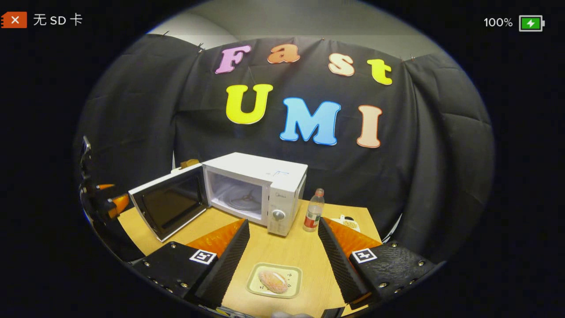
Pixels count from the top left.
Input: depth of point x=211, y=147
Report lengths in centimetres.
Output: 90.3 cm
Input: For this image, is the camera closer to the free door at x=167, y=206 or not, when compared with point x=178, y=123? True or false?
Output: true
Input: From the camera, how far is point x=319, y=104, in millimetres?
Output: 747 mm
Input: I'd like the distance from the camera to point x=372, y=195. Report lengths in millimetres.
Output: 770 mm
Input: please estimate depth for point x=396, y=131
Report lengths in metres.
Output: 0.665 m
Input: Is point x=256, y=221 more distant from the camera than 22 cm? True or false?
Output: true
